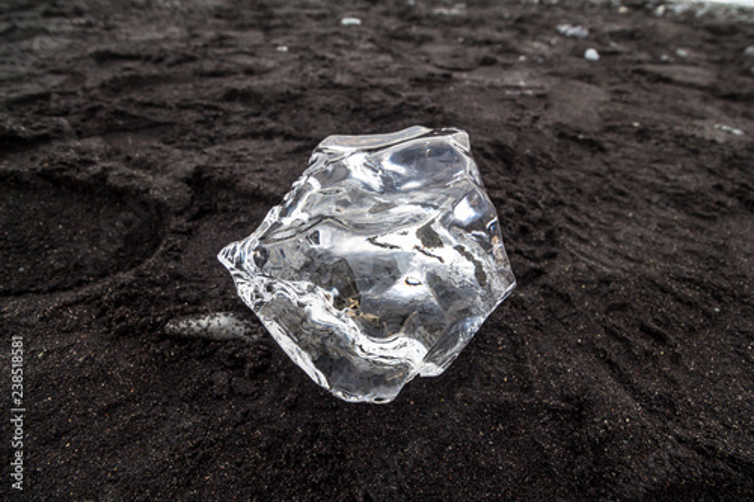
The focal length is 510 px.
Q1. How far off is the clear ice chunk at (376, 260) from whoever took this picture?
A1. 17.0 in.

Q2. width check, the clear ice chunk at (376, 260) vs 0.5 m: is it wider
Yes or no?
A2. No.

